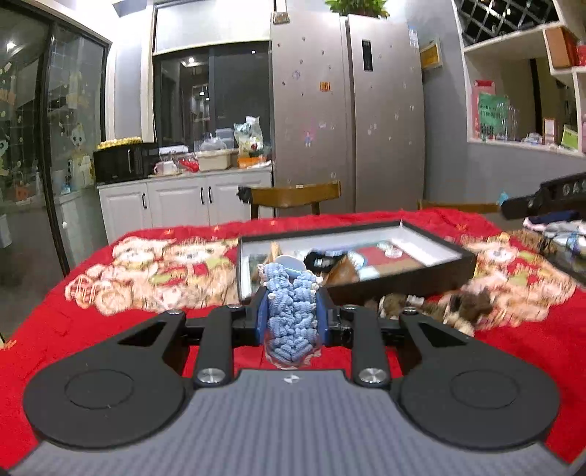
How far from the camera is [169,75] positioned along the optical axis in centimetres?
196.5

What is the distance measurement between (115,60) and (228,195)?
1729 mm

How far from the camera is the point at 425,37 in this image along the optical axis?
4.347ft

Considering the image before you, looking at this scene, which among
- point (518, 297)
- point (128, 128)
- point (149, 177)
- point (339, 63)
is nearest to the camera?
point (518, 297)

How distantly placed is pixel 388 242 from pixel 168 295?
384mm

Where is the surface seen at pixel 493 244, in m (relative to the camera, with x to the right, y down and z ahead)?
(0.413, 0.030, 0.456)

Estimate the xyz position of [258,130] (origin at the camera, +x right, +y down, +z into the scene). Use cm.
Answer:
(-26.1, -75.1, 197.1)

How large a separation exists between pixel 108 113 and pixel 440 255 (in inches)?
101.97

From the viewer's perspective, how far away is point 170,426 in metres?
0.040

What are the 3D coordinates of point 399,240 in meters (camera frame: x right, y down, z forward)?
(0.203, 0.018, 0.501)

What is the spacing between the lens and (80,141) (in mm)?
1553

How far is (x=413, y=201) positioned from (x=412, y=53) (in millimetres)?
956

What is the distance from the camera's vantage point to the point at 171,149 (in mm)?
2016

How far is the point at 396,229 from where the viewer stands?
52.1cm

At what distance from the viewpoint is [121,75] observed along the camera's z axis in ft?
5.908

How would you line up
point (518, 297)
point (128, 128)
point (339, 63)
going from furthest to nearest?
point (128, 128)
point (339, 63)
point (518, 297)

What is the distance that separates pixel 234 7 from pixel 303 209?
1.931m

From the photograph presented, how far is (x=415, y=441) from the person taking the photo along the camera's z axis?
36mm

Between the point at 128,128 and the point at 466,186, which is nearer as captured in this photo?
the point at 466,186

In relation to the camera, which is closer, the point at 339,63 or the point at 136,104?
the point at 339,63

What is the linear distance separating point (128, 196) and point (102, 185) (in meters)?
0.271

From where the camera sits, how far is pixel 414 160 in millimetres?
1535

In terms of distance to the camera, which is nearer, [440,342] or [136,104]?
[440,342]
